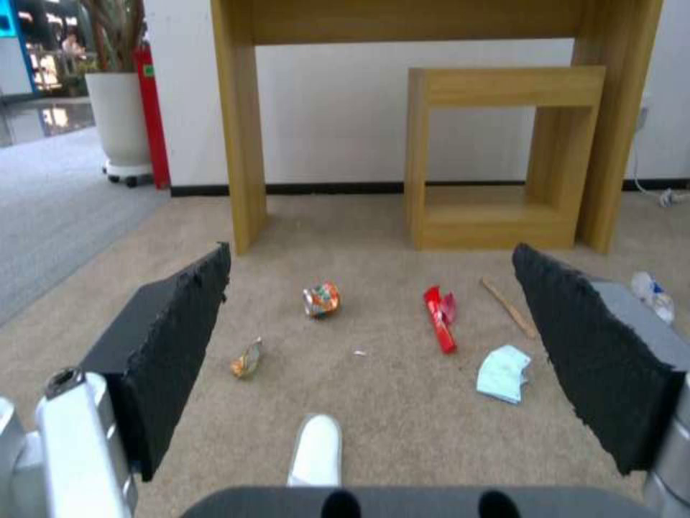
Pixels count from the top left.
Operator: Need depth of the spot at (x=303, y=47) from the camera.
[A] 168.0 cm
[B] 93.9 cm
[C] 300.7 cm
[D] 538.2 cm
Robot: [A]
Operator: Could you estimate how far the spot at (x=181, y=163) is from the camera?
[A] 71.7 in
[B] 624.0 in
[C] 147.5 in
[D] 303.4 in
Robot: [A]
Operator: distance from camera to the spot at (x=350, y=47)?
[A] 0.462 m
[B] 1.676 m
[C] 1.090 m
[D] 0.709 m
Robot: [B]
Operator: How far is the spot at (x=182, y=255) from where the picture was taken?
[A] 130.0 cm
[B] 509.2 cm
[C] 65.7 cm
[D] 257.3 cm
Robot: [A]
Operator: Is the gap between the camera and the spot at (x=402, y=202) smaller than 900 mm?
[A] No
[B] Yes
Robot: [A]
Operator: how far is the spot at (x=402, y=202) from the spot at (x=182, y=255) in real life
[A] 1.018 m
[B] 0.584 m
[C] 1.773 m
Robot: [A]
